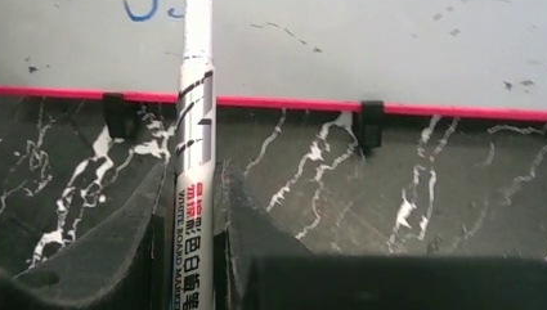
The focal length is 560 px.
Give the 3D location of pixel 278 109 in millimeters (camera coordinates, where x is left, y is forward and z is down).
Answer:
(-3, 372, -30)

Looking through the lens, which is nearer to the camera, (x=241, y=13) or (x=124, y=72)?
(x=241, y=13)

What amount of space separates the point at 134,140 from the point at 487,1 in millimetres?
230

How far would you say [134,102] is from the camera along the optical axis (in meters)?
0.377

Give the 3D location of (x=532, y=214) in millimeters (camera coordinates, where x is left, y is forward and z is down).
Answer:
(-153, 348, 34)

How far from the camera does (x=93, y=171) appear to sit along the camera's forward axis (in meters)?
0.367

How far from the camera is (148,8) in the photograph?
12.29 inches

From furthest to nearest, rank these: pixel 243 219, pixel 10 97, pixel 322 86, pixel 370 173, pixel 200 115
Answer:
1. pixel 10 97
2. pixel 370 173
3. pixel 322 86
4. pixel 200 115
5. pixel 243 219

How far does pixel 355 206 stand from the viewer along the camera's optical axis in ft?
1.163

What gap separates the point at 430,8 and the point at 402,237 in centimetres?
13.6

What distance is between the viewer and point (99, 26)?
1.054ft

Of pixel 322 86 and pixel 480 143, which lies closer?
pixel 322 86

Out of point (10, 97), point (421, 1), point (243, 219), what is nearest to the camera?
point (243, 219)

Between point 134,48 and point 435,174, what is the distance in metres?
0.201

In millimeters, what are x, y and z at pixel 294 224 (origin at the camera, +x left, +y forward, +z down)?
(-12, 353, 42)

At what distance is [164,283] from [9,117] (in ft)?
1.069

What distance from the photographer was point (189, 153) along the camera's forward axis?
0.138 meters

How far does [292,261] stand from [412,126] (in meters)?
0.341

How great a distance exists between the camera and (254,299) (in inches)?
1.73

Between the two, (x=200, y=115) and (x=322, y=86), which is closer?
(x=200, y=115)

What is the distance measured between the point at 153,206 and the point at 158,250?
12 millimetres

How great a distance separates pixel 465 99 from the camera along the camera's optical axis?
1.089ft

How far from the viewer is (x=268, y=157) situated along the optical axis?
36.4 centimetres
